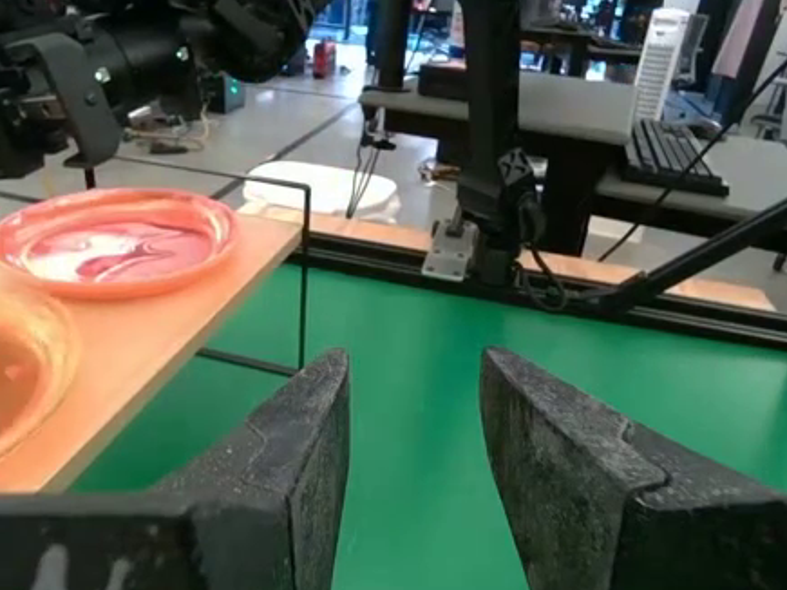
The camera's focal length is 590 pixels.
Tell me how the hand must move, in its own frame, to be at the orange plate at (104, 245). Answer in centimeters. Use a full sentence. Measured from the fingertips in the end effector's frame, the orange plate at (104, 245) lies 18.5 centimeters to the left, 5.5 centimeters down and 27.6 centimeters forward.
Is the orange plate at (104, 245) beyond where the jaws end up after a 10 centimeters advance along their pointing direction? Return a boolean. true
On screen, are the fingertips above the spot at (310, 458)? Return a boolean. True.
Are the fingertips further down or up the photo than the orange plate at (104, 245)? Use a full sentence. The fingertips are further down in the photo.
